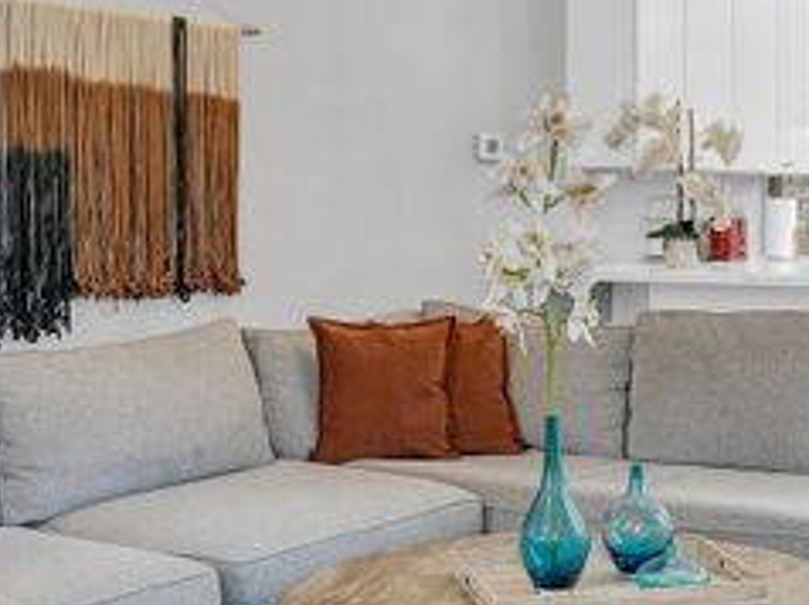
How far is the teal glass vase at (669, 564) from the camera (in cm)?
261.1
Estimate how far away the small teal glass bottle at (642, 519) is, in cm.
261.5
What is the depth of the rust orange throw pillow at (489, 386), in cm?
433.6
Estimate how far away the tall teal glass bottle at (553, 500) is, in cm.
253.7
